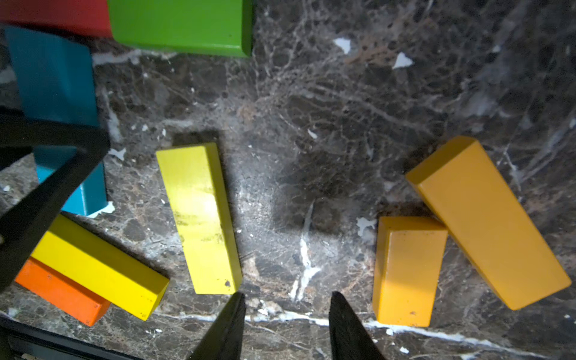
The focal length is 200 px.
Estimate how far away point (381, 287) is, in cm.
11.5
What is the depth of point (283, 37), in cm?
9.6
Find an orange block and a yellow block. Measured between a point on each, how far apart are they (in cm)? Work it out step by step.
Orange block: at (411, 244), depth ~ 10.5 cm
Yellow block: at (190, 169), depth ~ 10.6 cm
Offset across the image ~ 12.1 cm
Depth offset = 10.6 - 10.5 = 0.1 cm
Total distance = sqrt(offset across the image**2 + depth offset**2) = sqrt(12.1**2 + 0.1**2) = 12.1 cm
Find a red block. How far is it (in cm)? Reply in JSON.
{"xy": [79, 16], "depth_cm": 8.9}
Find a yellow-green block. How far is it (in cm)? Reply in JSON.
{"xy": [70, 250], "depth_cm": 13.4}
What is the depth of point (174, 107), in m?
0.112
